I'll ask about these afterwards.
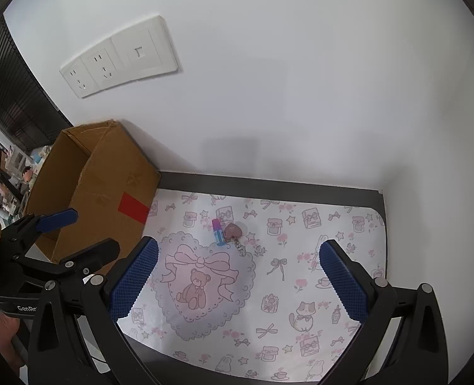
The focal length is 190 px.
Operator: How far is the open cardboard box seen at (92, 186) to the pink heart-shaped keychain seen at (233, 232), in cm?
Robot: roughly 28.5 cm
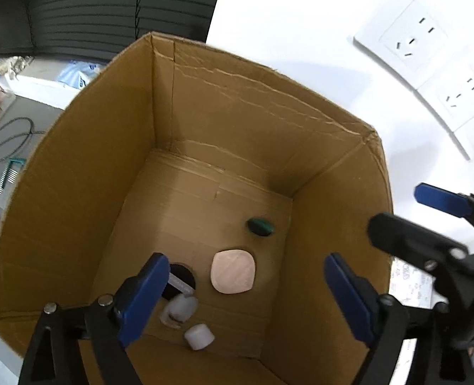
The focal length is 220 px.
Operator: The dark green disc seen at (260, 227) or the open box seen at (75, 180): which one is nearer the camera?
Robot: The open box is the nearer one.
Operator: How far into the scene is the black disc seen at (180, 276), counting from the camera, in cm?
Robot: It's about 26.9 cm away.
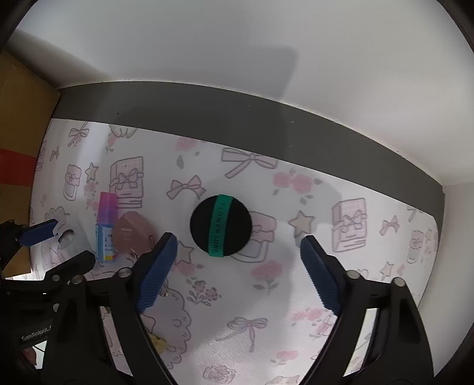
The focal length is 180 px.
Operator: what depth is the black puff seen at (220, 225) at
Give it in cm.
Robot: Depth: 11.0 cm.
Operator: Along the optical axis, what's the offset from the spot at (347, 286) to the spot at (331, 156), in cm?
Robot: Just about 6.1 cm.
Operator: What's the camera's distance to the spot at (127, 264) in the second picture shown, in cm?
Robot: Maybe 26.6 cm.
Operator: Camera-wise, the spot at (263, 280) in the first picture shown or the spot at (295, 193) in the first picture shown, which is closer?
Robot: The spot at (263, 280) in the first picture shown is nearer.
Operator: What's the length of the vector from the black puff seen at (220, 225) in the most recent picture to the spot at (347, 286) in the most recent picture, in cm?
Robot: Roughly 7.9 cm in a straight line.
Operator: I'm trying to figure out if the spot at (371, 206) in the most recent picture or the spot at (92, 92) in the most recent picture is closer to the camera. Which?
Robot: The spot at (371, 206) in the most recent picture, I think.
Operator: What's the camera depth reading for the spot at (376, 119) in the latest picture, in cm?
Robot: Its depth is about 9.8 cm.
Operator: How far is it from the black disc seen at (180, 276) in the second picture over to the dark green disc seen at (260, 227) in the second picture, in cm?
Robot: Straight line: 13.1 cm.
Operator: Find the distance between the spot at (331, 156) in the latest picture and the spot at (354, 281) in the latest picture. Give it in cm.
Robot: approx 9.3 cm
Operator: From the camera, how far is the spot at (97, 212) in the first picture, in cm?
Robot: It's roughly 28.4 cm from the lens.
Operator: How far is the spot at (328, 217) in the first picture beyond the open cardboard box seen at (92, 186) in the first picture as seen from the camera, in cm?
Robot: My estimate is 9.7 cm.
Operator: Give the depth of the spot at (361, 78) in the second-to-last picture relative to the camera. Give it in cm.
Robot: 27.7 cm from the camera.
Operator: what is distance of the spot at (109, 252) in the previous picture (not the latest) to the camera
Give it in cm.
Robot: Approximately 26.3 cm.
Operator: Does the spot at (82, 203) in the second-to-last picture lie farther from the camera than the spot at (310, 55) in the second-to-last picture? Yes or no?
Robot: no
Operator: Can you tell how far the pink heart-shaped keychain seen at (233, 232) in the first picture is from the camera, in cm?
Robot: It's about 38.6 cm away.
